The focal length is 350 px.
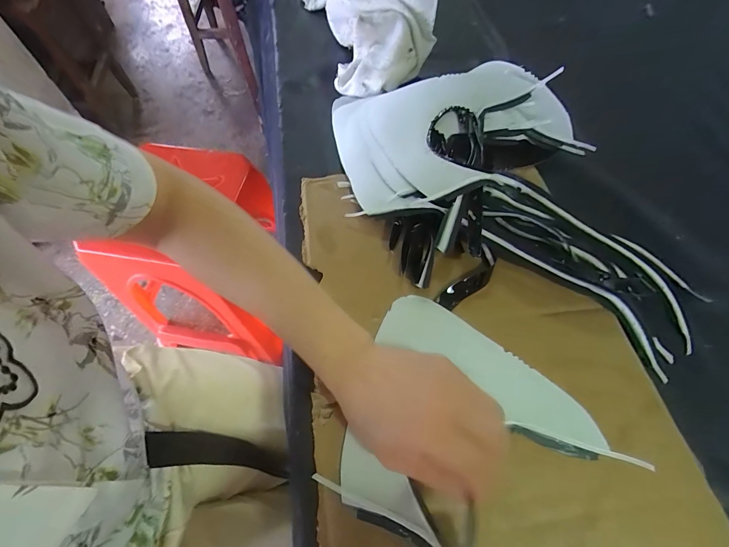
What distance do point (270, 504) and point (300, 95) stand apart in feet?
1.727

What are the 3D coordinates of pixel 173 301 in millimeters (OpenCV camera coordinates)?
(-613, 89, 1110)

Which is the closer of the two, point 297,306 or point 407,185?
point 297,306

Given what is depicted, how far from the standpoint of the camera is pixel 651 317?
12.80 inches

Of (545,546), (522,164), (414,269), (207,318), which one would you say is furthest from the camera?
(207,318)

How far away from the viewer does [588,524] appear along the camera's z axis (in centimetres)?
25.0

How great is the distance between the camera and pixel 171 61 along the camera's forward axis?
5.674 ft

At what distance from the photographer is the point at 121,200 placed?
0.753ft

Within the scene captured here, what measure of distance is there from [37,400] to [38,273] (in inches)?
2.96

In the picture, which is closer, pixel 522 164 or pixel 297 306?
pixel 297 306

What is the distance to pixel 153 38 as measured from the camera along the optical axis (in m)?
1.799

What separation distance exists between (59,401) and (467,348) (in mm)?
283

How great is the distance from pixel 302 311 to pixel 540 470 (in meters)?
0.218

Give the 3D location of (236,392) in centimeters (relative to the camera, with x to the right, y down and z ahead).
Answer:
(-15.0, 14.0, 40.6)

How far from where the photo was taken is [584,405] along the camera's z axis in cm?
28.6

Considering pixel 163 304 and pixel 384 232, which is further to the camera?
pixel 163 304

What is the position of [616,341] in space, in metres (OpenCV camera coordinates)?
(0.230, 0.062, 0.316)

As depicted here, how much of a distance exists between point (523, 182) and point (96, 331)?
0.399 meters

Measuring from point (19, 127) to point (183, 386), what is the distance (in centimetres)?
29.4

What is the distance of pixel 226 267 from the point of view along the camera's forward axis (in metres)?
0.275

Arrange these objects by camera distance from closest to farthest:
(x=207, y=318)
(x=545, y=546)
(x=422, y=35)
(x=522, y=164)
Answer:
(x=545, y=546), (x=522, y=164), (x=422, y=35), (x=207, y=318)

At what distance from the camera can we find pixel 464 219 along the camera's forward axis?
34.3 centimetres

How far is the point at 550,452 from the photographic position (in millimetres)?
268
